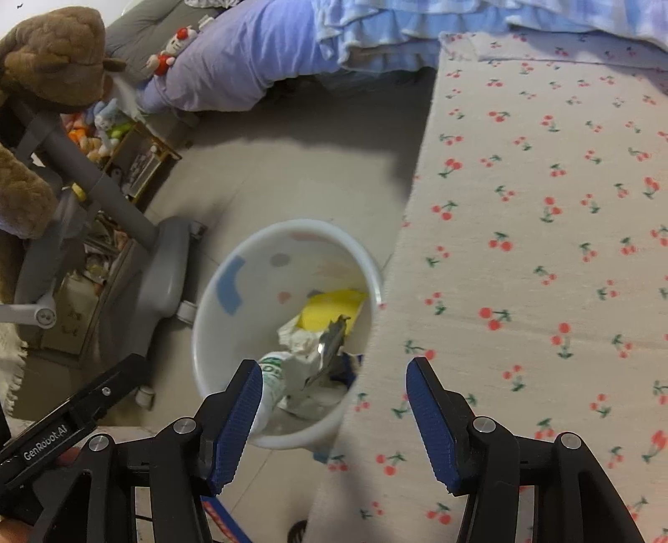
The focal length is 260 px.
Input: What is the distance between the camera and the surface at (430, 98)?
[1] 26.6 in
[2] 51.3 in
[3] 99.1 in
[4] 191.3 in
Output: 1
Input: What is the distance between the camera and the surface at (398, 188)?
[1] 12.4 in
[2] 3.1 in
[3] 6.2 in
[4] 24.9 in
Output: 4
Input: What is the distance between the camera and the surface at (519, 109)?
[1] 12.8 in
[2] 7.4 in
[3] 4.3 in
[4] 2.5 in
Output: 2
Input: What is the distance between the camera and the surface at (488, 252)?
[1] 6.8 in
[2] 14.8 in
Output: 1
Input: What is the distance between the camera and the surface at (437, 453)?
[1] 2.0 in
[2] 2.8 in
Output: 2
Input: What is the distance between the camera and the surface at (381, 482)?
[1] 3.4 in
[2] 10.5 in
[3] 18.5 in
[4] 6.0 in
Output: 4
